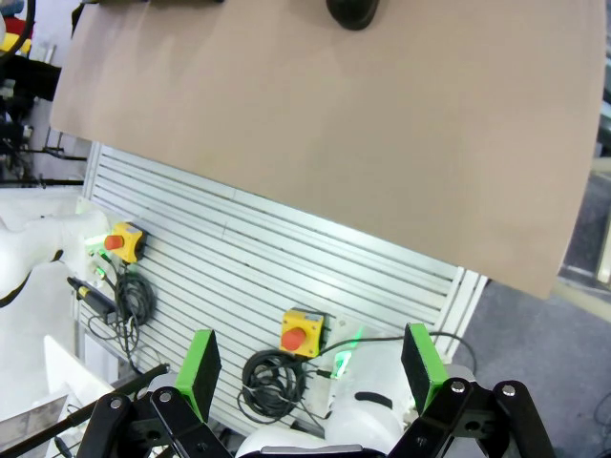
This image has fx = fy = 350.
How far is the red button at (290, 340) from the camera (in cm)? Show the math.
Actual size ~ 4.7 cm
Endpoints: (284, 347), (302, 329)
Apparent size = sqrt((302 - 284)**2 + (347 - 329)**2) = 25 px
Distance = focal length * actual size / apparent size = 350 * 4.7 / 25 = 65.8 cm
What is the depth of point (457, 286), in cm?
59.4
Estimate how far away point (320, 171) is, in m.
0.518
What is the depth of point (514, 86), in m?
0.408
